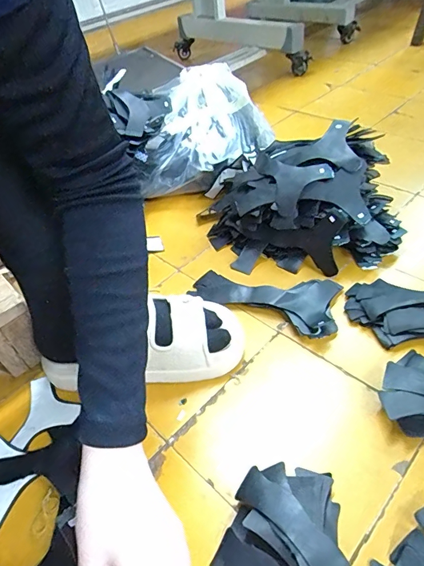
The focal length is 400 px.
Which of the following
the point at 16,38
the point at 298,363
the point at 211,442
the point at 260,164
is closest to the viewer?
the point at 16,38

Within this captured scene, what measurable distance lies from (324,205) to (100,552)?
1.530 feet

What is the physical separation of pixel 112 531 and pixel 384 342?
1.214 ft

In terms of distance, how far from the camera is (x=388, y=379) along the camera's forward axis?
0.438m

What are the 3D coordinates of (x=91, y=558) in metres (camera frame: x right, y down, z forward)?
(-0.078, 0.178, 0.260)

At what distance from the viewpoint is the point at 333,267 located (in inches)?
22.90

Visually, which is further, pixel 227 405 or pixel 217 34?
pixel 217 34

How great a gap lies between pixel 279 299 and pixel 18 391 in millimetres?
359

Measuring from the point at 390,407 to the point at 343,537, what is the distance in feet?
0.425

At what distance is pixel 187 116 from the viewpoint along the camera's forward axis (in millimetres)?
735

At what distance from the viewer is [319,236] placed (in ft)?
1.896

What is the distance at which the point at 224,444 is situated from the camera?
43.9 cm

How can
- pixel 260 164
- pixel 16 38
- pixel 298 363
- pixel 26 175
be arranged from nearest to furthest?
1. pixel 16 38
2. pixel 26 175
3. pixel 298 363
4. pixel 260 164

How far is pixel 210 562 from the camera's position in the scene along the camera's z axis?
35.8 cm

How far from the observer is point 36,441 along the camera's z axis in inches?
18.12

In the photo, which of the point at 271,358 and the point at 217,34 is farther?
the point at 217,34

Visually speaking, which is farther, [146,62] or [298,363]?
[146,62]

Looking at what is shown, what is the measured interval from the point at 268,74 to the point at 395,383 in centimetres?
99.9

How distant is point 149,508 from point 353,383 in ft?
0.899

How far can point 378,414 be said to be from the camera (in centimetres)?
43.5

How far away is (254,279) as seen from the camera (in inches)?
24.05

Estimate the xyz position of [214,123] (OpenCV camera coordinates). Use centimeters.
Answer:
(0.4, -29.3, 74.1)

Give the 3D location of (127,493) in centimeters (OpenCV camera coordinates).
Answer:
(-6.1, 15.3, 29.2)
